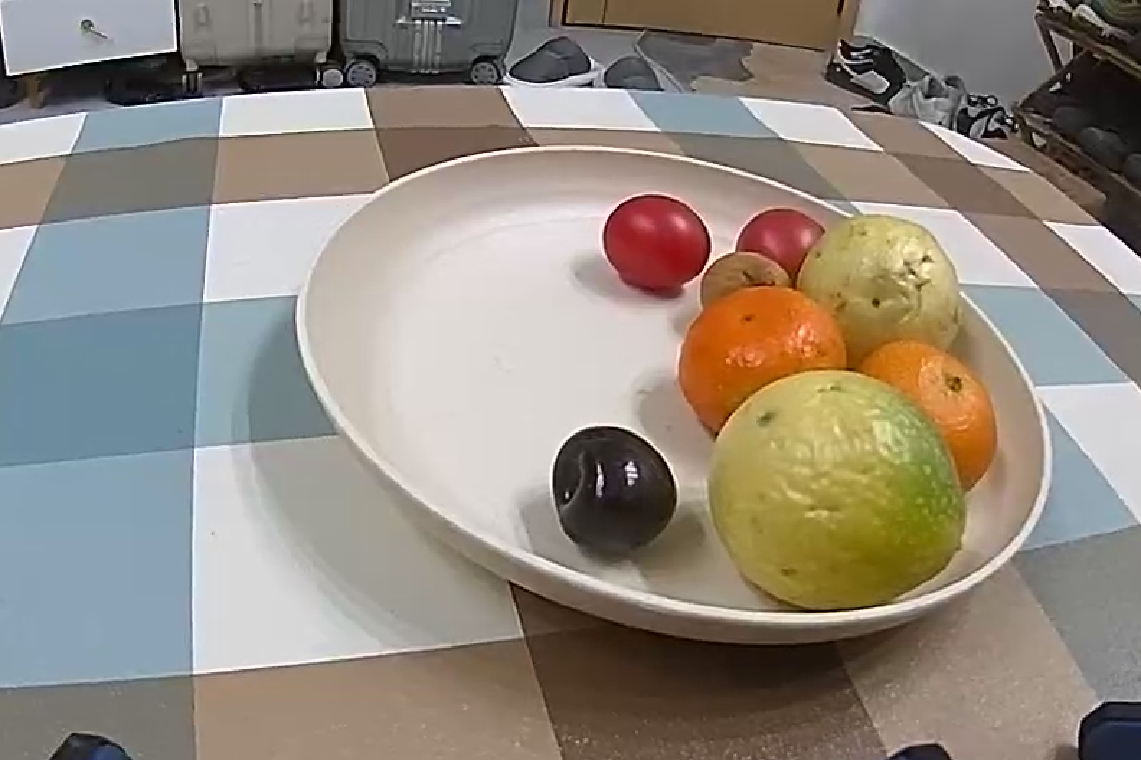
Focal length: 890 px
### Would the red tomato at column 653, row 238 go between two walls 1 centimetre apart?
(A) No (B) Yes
A

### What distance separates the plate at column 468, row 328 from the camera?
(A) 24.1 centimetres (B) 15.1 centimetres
A

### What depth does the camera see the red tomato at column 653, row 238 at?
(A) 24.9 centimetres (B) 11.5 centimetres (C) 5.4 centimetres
A

